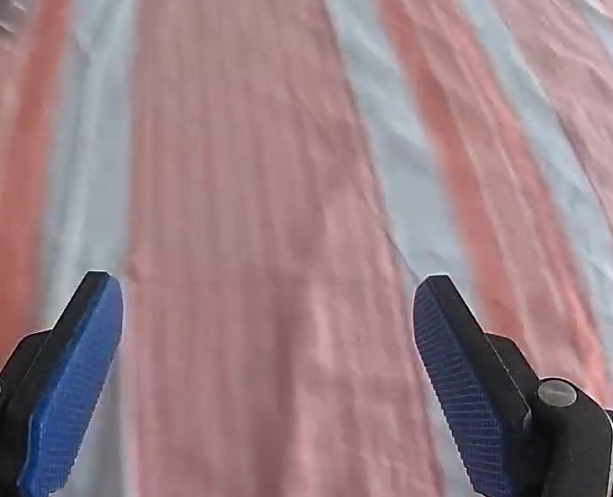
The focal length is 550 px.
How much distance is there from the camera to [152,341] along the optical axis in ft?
0.464

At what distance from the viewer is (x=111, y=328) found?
110 millimetres

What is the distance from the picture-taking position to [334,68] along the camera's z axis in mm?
209

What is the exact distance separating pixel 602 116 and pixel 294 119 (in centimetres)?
16.9

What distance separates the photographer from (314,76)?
0.667 feet

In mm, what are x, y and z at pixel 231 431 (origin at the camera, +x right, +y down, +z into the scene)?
(-18, 48, 136)

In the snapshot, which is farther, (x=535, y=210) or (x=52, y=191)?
(x=535, y=210)

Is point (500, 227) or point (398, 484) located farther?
point (500, 227)

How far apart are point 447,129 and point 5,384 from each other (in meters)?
0.182

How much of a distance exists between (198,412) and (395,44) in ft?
0.568

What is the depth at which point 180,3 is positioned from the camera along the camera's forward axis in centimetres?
20.4

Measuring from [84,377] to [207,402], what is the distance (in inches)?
1.97

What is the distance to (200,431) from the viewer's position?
0.440ft

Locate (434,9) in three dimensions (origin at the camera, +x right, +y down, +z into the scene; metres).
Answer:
(0.066, -0.116, 0.249)

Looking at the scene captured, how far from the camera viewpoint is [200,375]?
141 mm

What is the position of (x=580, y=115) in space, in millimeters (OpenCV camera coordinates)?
(137, -60, 242)

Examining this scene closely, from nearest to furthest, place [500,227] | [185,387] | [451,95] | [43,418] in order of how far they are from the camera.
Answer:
[43,418] → [185,387] → [500,227] → [451,95]

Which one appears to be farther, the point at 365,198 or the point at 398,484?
the point at 365,198

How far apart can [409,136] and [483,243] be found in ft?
0.161

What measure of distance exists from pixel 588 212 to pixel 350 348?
12.6 cm

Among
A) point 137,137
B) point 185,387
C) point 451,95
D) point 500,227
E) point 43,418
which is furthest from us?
point 451,95

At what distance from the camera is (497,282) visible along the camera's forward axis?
0.594 feet

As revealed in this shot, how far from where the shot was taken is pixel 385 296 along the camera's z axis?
6.59 inches
